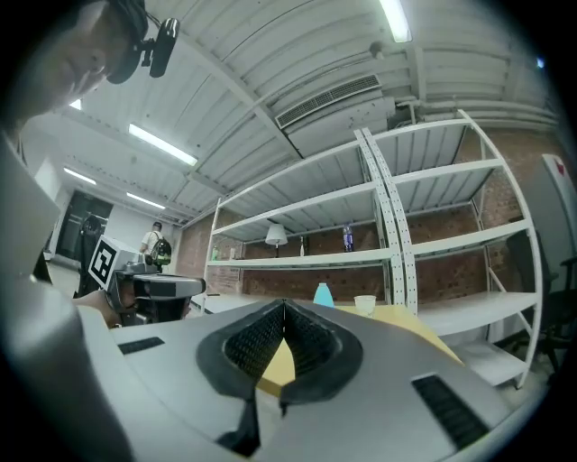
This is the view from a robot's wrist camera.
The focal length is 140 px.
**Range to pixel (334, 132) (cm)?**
139.5cm.

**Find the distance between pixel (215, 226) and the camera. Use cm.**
179.6cm.

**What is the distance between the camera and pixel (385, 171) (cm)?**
69.5cm.

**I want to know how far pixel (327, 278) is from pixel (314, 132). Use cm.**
171.1cm.

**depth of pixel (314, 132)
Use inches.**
56.5in.

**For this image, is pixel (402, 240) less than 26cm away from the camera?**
No.

